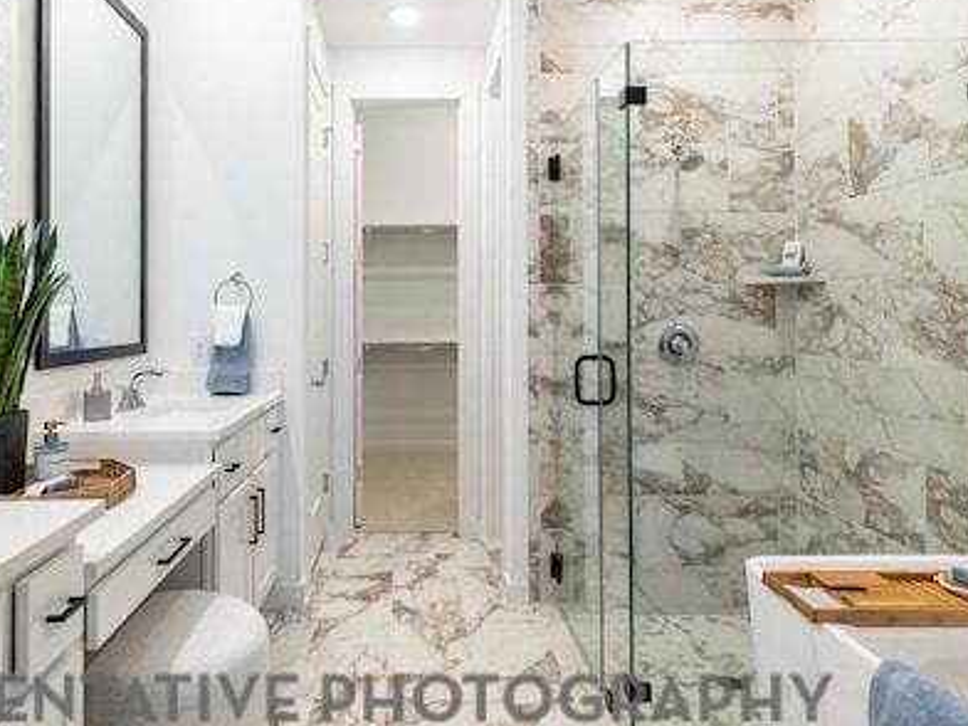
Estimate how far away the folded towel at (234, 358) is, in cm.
280.9
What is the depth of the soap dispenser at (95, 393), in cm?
224.8
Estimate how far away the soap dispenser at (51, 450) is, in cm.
168.8
